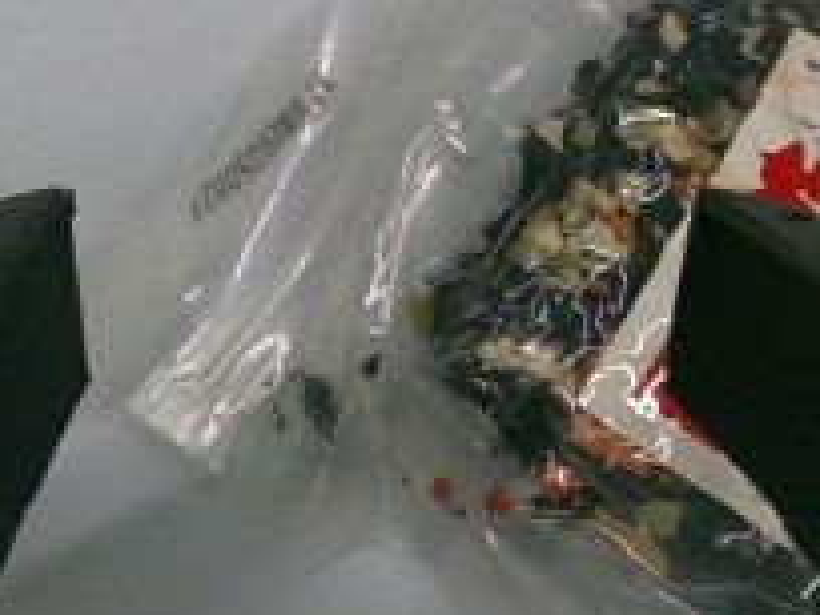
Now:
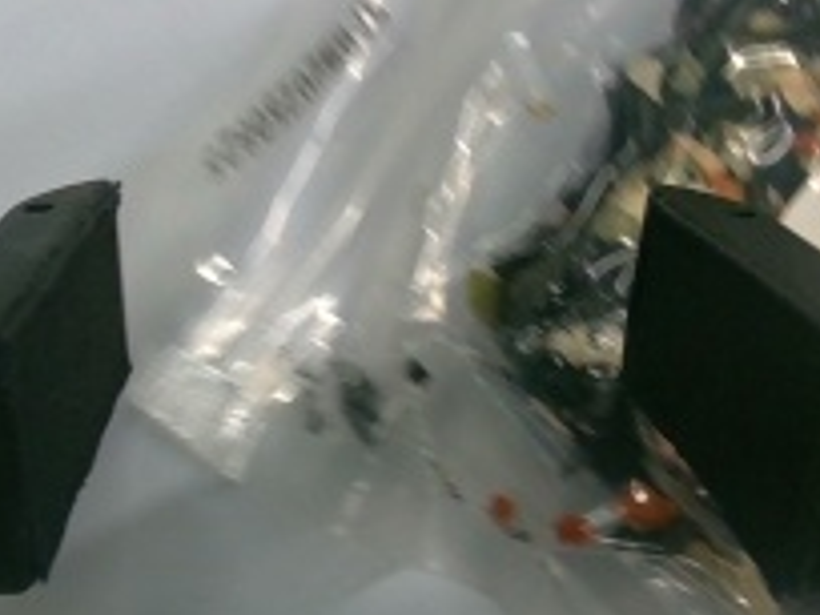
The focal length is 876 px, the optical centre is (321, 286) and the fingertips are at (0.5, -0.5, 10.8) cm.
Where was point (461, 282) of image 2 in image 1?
[404, 300]
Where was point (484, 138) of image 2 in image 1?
[417, 183]
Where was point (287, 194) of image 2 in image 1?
[254, 235]
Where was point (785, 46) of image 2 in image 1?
[665, 108]
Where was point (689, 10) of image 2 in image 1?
[584, 77]
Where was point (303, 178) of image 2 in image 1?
[263, 223]
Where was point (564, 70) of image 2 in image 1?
[483, 127]
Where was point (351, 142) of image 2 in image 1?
[308, 190]
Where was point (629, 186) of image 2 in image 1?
[539, 223]
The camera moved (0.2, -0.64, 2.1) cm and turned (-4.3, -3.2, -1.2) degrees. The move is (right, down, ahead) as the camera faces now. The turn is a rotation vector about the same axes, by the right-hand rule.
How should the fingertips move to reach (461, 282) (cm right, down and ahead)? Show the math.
Same point in image 1: (404, 300)
Lens distortion: small
Without the rotation = (404, 300) rotated by (4.3, 3.2, 1.2) degrees = (454, 236)
Shift in y = 236 − 282 = -46 px
Pixels from centre = 236 − 286 = -50 px
Depth = (focal length × move down − pixels from centre × move ahead) / shift = (876 × (-0.64) − (-50) × 2.1) / (-46) = (-560.64 − (-105)) / (-46) = -455.64 / (-46) = 9.9 cm
Right of the camera = (x − centre x) × depth / focal length = (461 − 321) × 9.9 / 876 = 1.6 cm
Down from the camera = (y − centre y) × depth / focal length = (282 − 286) × 9.9 / 876 = 0.0 cm
From the fingertips = (right, down, depth) − fingertips = (1.6, 0.0, 9.9) − (0.5, -0.5, 10.8) = (1.1, 0.5, -0.9) cm
Between the fingers? yes
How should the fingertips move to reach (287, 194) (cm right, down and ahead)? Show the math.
Same point in image 1: (254, 235)
Lens distortion: small
Without the rotation = (254, 235) rotated by (4.3, 3.2, 1.2) degrees = (305, 168)
Shift in y = 168 − 194 = -26 px
Pixels from centre = 168 − 286 = -118 px
Depth = (focal length × move down − pixels from centre × move ahead) / shift = (876 × (-0.64) − (-118) × 2.1) / (-26) = (-560.64 − (-247.8)) / (-26) = -312.84 / (-26) = 12.0 cm
Right of the camera = (x − centre x) × depth / focal length = (287 − 321) × 12.0 / 876 = -0.5 cm
Down from the camera = (y − centre y) × depth / focal length = (194 − 286) × 12.0 / 876 = -1.3 cm
From the fingertips = (right, down, depth) − fingertips = (-0.5, -1.3, 12.0) − (0.5, -0.5, 10.8) = (-1.0, -0.8, 1.2) cm
Between the fingers? maybe
